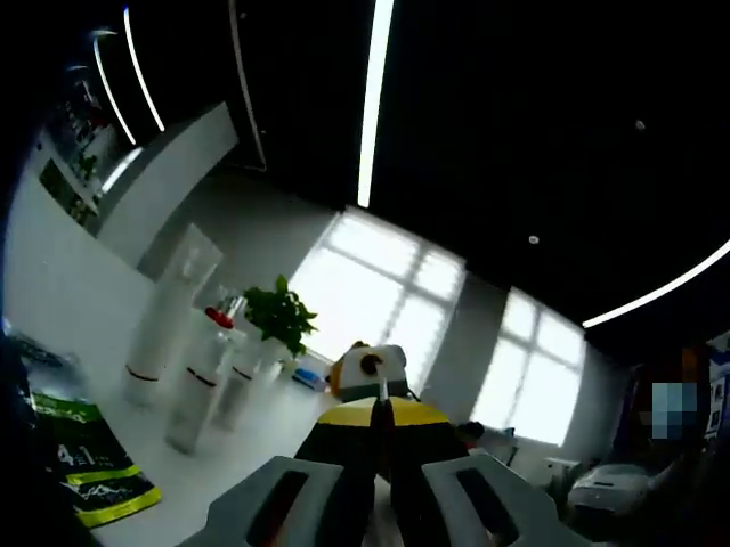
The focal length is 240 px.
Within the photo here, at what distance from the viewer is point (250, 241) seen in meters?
2.731

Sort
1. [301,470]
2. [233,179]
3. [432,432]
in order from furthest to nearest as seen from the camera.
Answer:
1. [233,179]
2. [432,432]
3. [301,470]

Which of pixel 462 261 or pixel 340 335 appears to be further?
pixel 462 261

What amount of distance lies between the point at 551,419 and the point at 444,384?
1.678m

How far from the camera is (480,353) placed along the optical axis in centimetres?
250.4

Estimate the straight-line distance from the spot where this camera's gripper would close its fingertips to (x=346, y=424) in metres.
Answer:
0.046

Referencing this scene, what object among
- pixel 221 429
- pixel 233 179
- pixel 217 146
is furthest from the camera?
pixel 233 179

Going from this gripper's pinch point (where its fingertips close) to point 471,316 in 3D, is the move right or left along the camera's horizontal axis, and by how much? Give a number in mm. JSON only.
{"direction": "right", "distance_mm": 1102}

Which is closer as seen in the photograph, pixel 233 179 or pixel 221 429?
pixel 221 429

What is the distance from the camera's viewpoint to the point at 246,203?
292.5cm

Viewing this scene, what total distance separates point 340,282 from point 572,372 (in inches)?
134.26

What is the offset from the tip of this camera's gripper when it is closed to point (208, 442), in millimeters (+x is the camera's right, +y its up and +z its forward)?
(-146, -85, 17)

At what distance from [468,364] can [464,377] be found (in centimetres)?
15.8

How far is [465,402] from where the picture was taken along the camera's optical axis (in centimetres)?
227.8

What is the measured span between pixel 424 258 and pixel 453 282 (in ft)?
1.507

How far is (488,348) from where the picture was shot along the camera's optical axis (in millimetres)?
2535

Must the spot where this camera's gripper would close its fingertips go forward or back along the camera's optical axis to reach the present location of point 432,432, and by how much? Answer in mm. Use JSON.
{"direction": "back", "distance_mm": 53}

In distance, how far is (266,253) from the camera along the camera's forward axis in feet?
8.866

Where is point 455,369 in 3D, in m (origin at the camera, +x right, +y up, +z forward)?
(0.845, -0.875, 2.411)

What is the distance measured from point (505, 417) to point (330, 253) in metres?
2.869

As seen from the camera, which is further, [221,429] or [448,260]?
[448,260]

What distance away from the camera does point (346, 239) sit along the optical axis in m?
2.915

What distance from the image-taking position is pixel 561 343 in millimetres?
2584

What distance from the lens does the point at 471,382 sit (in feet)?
7.785

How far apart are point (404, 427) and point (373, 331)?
8.286 feet

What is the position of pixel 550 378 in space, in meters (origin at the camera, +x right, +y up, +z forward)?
(2.240, -1.171, 2.383)

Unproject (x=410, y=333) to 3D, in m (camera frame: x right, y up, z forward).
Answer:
(0.358, -0.489, 2.594)
